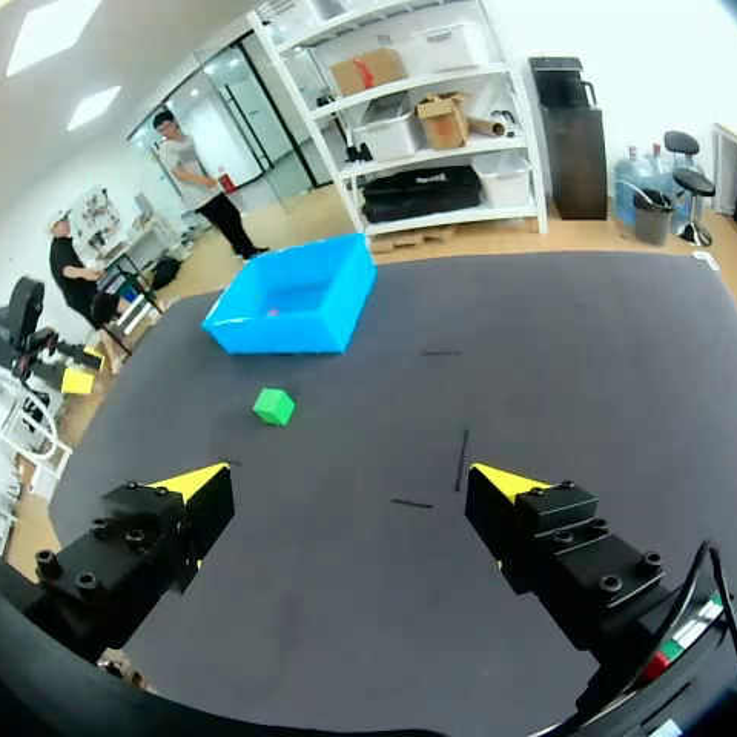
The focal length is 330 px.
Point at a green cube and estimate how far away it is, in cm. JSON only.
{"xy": [274, 407], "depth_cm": 34.6}
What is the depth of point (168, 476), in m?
0.37
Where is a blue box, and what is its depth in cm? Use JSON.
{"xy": [277, 332], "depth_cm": 40.3}
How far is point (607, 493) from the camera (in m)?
0.18
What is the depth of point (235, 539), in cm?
28.3
